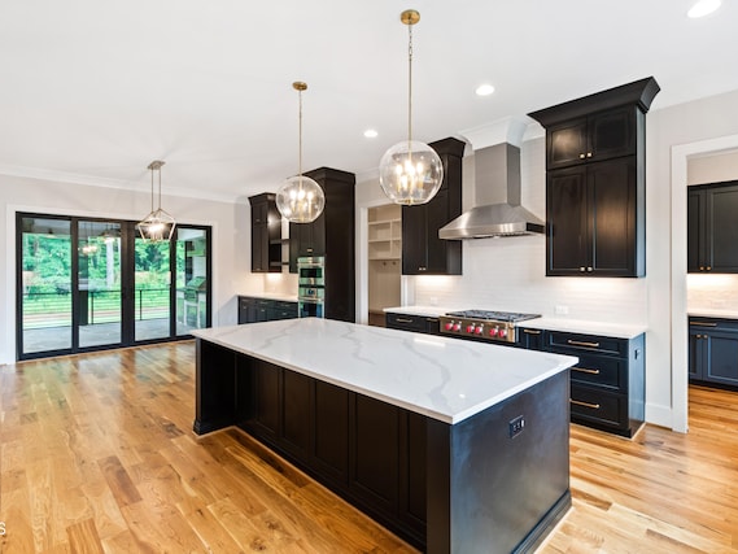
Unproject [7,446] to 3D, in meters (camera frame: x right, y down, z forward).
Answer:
(-2.77, 1.30, 3.10)

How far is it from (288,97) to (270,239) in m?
4.45

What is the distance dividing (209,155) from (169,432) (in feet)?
11.0

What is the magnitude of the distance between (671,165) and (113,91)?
15.3ft

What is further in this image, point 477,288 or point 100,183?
point 100,183

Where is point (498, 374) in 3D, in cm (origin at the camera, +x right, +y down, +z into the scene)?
(62, 46, 187)

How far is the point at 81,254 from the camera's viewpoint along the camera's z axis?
627cm

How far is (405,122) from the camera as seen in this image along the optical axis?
3.97m

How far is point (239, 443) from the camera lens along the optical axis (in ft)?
10.4

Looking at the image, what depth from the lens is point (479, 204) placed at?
13.7 feet

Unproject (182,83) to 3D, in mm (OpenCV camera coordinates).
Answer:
(-1469, -1526, 3148)

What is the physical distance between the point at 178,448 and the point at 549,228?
3.73 m

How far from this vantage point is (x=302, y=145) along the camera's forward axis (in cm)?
466

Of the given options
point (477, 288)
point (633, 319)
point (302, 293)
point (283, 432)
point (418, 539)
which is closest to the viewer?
point (418, 539)

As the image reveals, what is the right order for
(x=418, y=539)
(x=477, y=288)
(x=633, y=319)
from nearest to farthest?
(x=418, y=539) < (x=633, y=319) < (x=477, y=288)

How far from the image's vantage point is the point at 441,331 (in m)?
4.21

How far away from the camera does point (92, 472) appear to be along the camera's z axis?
270 centimetres

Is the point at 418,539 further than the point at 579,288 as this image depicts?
No

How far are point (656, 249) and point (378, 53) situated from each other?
2.80 m

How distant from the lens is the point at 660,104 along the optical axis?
3272 millimetres

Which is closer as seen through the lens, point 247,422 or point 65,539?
point 65,539

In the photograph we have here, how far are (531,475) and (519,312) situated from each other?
255 cm

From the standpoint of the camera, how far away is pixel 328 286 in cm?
587
